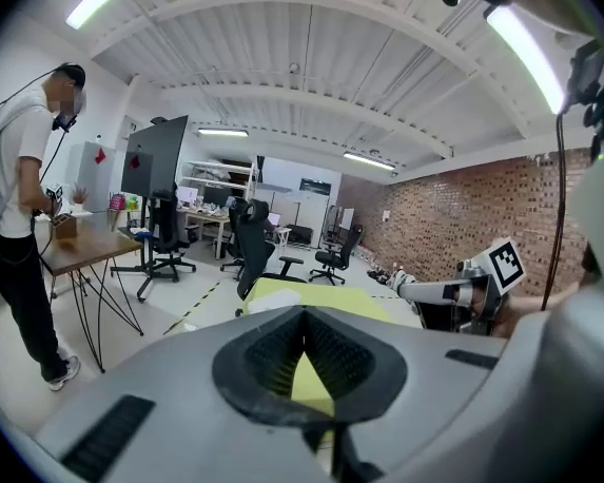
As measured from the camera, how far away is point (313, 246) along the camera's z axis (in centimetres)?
519.4

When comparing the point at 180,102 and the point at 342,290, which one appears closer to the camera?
the point at 342,290

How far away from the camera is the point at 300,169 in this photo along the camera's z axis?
213.75 inches

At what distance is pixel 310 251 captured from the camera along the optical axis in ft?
14.834

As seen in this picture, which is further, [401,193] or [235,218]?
[401,193]

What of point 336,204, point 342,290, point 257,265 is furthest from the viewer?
point 336,204

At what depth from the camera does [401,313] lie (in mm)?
2028

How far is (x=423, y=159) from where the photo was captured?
2.764 metres

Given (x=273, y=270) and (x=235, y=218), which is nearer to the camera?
(x=235, y=218)

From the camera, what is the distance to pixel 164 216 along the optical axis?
4.714 ft

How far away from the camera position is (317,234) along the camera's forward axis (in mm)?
5132

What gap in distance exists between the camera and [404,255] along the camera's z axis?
3.130 m

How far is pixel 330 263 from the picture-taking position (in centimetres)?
252.4

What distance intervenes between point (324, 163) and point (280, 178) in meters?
2.205

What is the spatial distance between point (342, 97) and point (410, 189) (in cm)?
257.5

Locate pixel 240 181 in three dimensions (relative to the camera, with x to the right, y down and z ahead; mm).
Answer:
(-2153, -2071, 5132)

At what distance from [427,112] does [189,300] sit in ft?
12.419

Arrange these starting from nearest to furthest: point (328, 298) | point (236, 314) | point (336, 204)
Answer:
point (328, 298)
point (236, 314)
point (336, 204)

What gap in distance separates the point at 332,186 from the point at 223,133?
4.067m

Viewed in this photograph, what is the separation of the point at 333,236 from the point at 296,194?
2.321 meters

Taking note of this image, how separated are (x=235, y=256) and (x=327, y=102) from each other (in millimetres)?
2628

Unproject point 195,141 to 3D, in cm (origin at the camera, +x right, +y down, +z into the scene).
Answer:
(-287.8, -262.5, 331.4)

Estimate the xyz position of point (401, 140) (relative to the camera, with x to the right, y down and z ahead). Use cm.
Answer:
(192.1, -190.7, 241.8)
